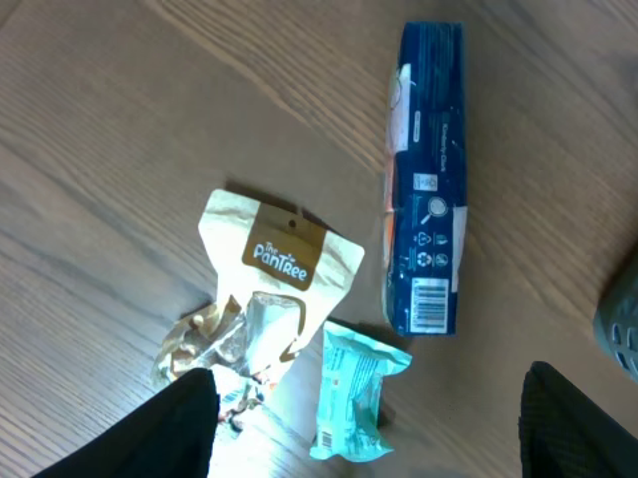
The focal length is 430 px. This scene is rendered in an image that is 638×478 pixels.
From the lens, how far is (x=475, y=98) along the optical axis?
43.6cm

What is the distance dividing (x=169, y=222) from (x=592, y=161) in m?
0.44

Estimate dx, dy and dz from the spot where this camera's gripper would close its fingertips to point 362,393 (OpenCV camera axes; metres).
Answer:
(0.037, 0.106, 0.293)

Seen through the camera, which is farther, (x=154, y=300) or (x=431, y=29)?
(x=154, y=300)

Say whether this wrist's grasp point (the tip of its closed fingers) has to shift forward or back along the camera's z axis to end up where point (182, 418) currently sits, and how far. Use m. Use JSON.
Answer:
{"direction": "back", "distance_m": 0.019}

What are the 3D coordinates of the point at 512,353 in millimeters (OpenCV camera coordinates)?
(199, 118, 434)

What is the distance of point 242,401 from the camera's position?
42.1 cm

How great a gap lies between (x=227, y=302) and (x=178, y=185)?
12.5 cm

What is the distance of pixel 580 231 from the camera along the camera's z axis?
0.44m

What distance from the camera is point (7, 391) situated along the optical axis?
419 millimetres

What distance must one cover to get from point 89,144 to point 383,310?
32.9 centimetres

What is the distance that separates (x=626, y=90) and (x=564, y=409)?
1.661 feet

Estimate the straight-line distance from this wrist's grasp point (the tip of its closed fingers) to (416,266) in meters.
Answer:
0.28

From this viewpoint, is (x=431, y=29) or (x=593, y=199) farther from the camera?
(x=593, y=199)

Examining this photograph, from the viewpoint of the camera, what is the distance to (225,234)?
379 millimetres

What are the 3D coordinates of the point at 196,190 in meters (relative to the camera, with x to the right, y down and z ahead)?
(-0.120, -0.047, 0.426)

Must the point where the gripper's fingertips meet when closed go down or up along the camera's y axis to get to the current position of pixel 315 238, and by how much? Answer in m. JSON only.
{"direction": "up", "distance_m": 0.035}

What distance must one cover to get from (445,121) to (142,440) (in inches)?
13.90

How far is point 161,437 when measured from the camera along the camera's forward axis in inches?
2.73

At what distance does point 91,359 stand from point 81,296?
0.200ft

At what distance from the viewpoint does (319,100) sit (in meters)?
0.43

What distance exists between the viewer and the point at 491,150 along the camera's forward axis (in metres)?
0.44

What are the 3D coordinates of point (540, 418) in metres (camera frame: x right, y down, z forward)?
(0.035, 0.029, 0.067)

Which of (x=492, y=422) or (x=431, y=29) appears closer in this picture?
(x=431, y=29)

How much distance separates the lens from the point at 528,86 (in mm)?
438
